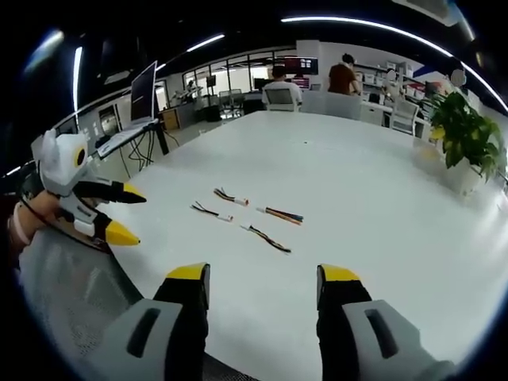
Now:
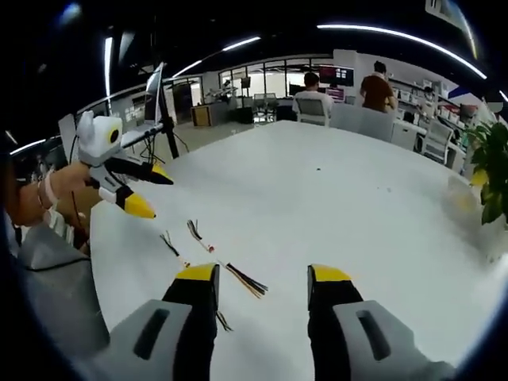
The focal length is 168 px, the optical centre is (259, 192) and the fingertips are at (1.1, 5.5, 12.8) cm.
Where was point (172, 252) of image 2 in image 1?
[210, 214]
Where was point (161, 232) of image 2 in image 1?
[191, 203]
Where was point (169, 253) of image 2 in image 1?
[207, 216]
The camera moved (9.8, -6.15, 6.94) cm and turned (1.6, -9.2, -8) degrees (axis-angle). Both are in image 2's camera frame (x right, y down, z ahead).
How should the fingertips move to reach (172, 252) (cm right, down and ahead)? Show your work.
Match in image 1: (210, 214)
Lens distortion: too large to triangulate
Estimated depth ≈ 24.2 cm
Right of the camera ≈ -14.7 cm
Down from the camera ≈ 10.1 cm
Offset = (right, down, depth) − fingertips = (-14.7, 10.1, 24.2) − (1.1, 5.5, 12.8) = (-15.8, 4.6, 11.4) cm
Between the fingers? no
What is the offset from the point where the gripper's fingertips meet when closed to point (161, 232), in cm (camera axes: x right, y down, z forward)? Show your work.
Match in image 1: (191, 203)
Lens distortion: too large to triangulate
Estimated depth ≈ 28.2 cm
Right of the camera ≈ -19.3 cm
Down from the camera ≈ 7.7 cm
Offset = (right, down, depth) − fingertips = (-19.3, 7.7, 28.2) − (1.1, 5.5, 12.8) = (-20.4, 2.2, 15.4) cm
Between the fingers? no
